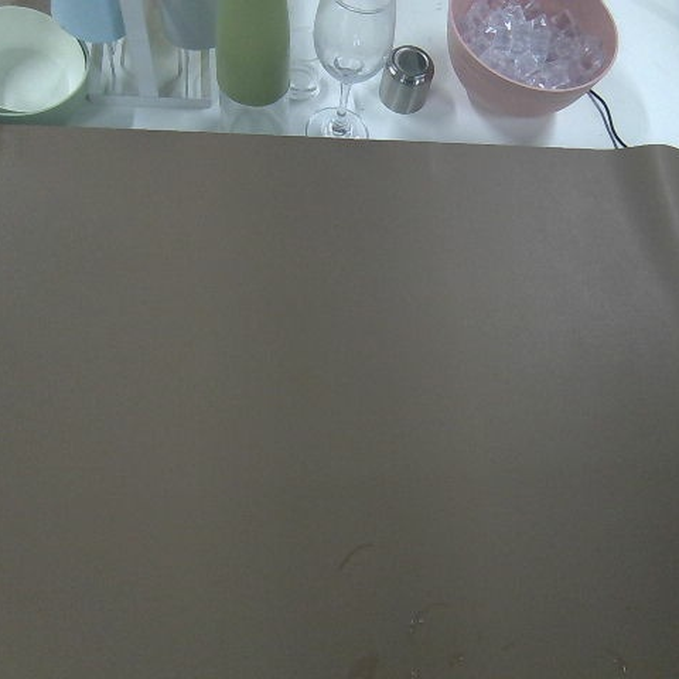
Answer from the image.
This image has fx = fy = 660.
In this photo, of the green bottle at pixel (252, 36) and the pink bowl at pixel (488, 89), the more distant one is the pink bowl.
